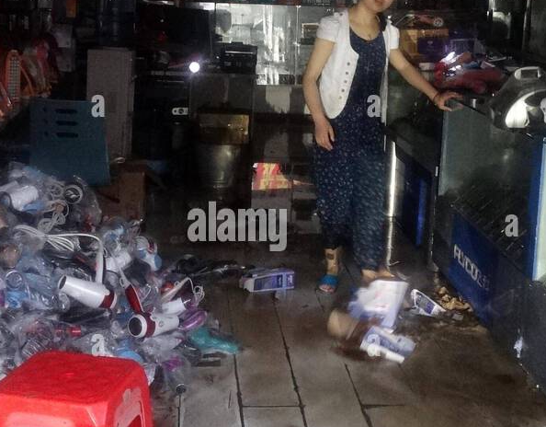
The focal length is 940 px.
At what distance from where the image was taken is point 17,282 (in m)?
3.60

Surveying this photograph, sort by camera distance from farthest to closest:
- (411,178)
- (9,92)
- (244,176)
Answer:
(244,176), (411,178), (9,92)

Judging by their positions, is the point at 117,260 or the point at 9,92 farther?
the point at 9,92

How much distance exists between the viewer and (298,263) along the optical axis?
18.4 feet

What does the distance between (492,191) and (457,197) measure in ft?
0.90

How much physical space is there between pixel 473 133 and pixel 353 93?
2.76 feet

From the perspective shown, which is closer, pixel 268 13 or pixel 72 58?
pixel 72 58

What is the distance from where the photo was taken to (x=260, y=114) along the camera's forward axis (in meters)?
8.44

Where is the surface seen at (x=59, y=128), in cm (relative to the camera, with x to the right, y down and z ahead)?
(-128, -51, 563)

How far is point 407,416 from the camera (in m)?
3.63

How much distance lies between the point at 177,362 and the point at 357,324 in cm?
105

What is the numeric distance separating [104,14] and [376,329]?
4.69 m

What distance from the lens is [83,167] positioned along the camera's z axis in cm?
565

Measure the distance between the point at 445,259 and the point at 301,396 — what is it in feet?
5.62

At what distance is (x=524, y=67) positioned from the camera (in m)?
4.57

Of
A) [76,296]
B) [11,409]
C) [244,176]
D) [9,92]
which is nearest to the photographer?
[11,409]

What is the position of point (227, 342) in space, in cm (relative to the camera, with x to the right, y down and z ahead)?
(-21, 59, 427)

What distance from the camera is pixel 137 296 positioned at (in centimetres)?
395

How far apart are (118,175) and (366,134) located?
1835 millimetres

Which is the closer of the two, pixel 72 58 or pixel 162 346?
pixel 162 346

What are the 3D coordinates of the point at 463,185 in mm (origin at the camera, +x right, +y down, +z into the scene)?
(1044, -150, 5237)

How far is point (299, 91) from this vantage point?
27.8 feet

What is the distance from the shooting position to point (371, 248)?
4982mm
